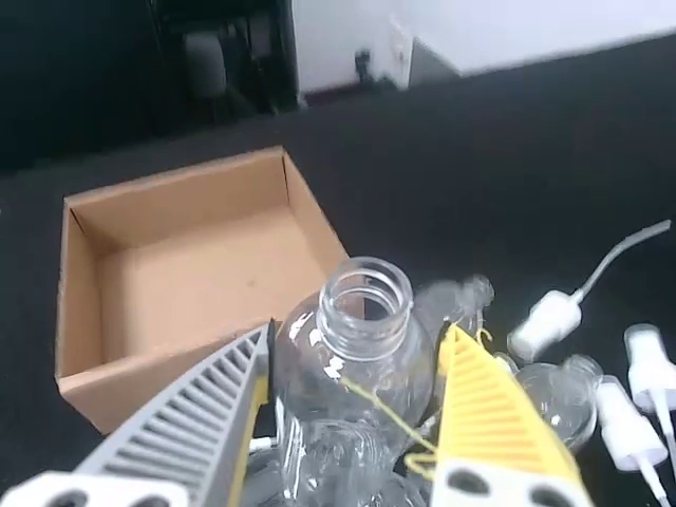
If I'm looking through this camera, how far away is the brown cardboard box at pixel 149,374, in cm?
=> 23.8 cm
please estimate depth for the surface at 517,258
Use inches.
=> 13.3 in
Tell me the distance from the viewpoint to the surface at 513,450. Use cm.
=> 8.4 cm
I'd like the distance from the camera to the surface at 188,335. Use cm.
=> 31.2 cm
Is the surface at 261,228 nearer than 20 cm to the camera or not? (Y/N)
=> N
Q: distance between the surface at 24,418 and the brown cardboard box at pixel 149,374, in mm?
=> 107 mm
